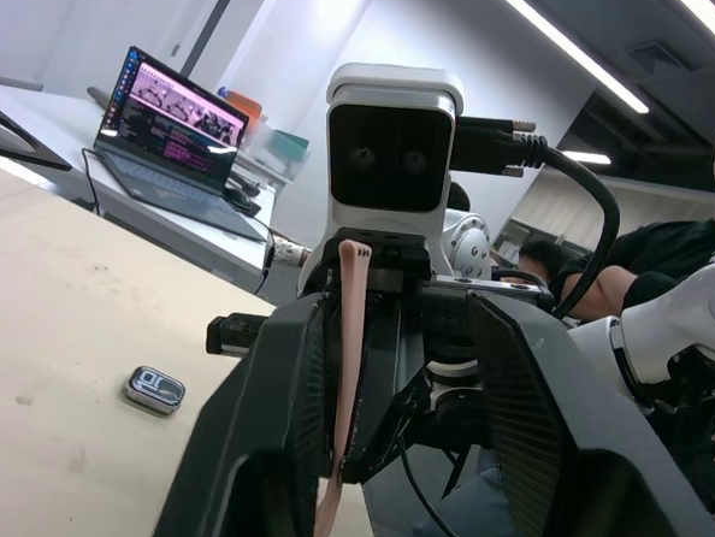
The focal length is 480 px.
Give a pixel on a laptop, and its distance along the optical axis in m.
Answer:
(171,111), 1.042 m

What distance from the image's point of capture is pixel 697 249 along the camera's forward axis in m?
0.92

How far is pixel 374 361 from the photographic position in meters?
0.12

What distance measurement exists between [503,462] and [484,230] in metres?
0.20

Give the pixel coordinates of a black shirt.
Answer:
(654, 261)

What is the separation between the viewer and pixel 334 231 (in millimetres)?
188

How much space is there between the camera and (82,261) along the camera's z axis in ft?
1.54

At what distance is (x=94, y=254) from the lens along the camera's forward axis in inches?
19.69

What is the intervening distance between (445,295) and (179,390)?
26.6 centimetres

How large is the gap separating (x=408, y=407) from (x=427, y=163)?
8.6cm

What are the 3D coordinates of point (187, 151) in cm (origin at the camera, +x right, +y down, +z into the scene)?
(-39.6, -27.2, 109.5)

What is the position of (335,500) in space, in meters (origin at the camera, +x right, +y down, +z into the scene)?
(-0.005, 0.047, 0.097)

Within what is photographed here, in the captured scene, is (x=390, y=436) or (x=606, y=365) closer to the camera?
(x=390, y=436)

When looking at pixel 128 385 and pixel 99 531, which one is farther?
pixel 128 385

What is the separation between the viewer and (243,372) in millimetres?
70

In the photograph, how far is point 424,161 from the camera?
0.16 meters

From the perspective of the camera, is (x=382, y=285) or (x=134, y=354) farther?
(x=134, y=354)

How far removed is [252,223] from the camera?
3.904 feet

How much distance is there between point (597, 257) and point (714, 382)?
6.84 inches

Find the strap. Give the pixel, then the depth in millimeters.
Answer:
(347, 335), 104 millimeters
